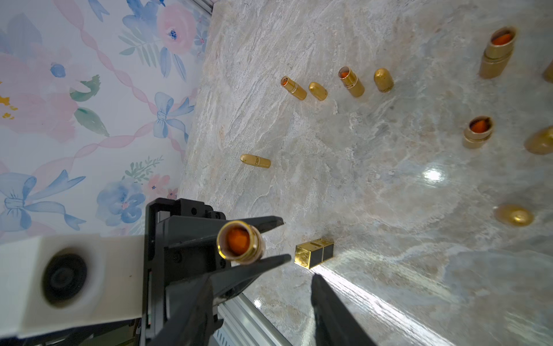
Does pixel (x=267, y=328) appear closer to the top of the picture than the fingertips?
No.
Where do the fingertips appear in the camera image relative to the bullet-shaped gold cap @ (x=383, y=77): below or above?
The fingertips appear below the bullet-shaped gold cap @ (x=383, y=77) in the camera image.
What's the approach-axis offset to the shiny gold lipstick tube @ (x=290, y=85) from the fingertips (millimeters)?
294 mm more.
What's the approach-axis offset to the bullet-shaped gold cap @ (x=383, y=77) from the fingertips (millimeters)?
213 mm more.
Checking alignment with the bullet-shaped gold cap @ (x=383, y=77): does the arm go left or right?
Right, judging by the image.
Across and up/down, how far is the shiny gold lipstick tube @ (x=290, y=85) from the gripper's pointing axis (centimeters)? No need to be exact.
Shift 4 cm right and 7 cm up.
